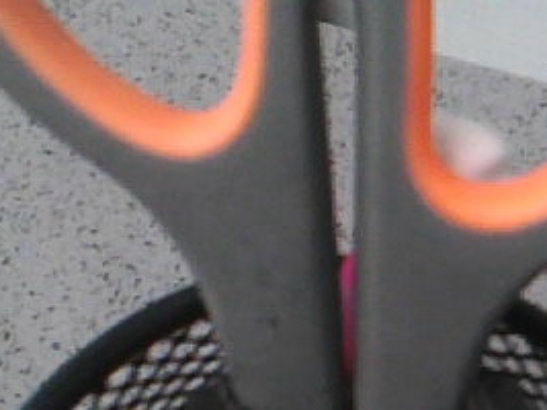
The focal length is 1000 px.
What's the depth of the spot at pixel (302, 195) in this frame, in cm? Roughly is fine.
10cm from the camera.
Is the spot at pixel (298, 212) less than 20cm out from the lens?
Yes.
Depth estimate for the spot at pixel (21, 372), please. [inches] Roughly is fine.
The spot at pixel (21, 372) sits about 10in away.
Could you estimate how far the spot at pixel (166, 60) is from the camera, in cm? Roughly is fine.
Around 34cm.
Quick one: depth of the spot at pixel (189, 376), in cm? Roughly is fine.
Looks like 14cm.
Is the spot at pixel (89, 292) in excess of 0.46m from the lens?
No.
